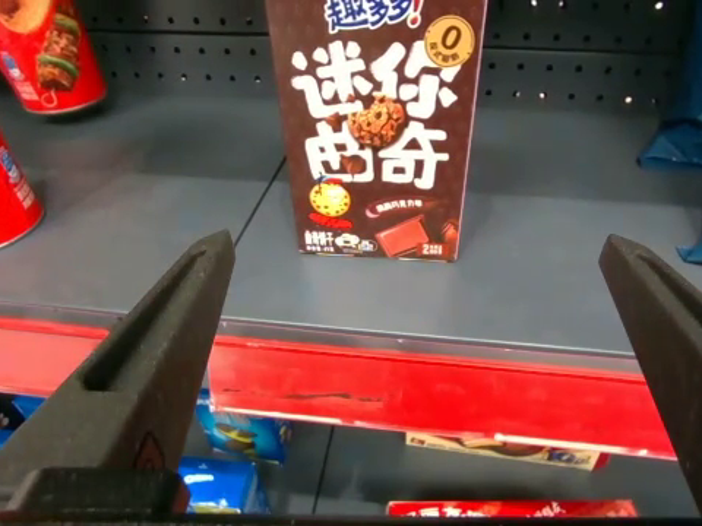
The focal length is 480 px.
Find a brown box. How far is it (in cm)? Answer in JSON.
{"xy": [376, 132], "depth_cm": 24.0}
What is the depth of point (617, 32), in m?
0.43
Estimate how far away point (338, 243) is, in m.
0.28
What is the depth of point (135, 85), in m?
0.49
